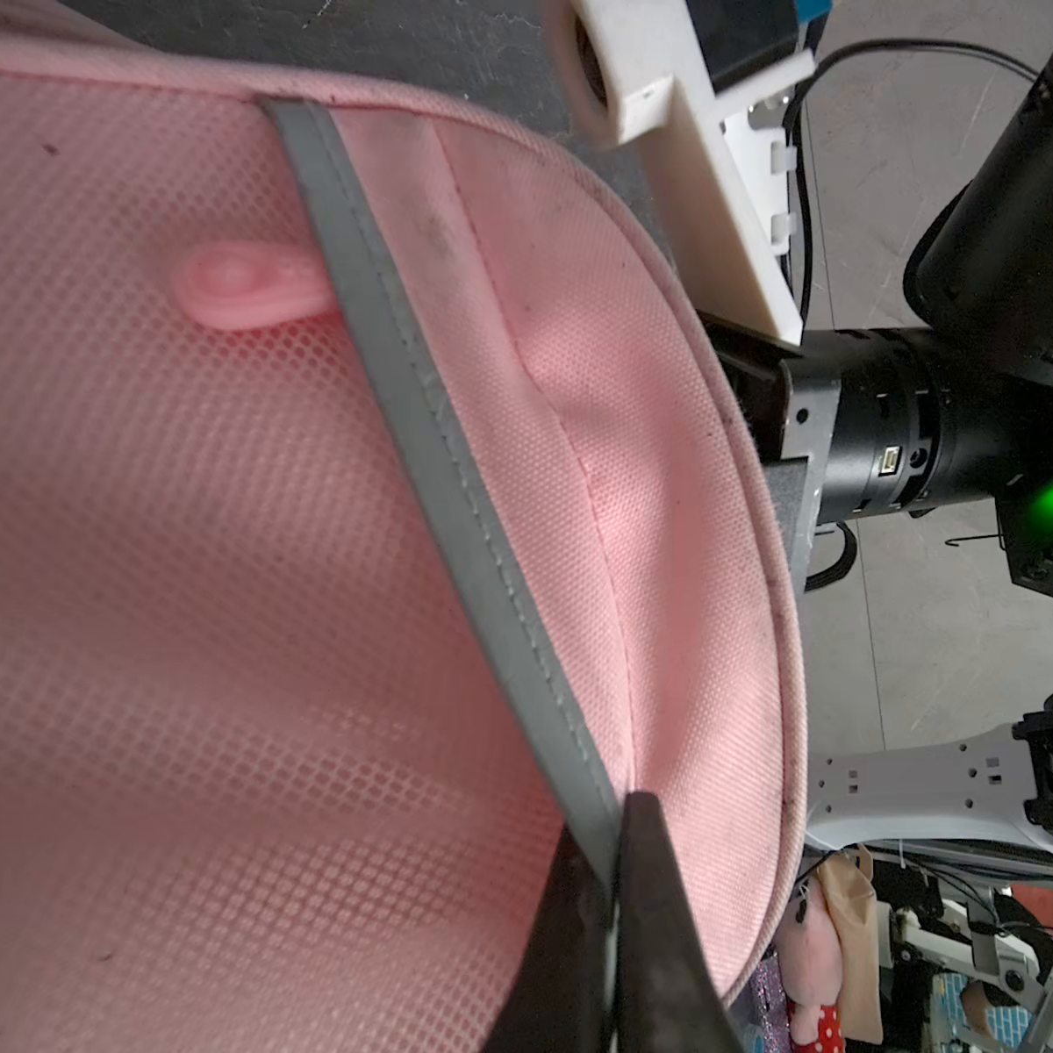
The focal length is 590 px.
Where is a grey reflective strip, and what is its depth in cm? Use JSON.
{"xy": [583, 795], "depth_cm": 7.4}
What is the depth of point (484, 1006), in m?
0.08
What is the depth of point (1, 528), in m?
0.07
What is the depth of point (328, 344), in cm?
8.5
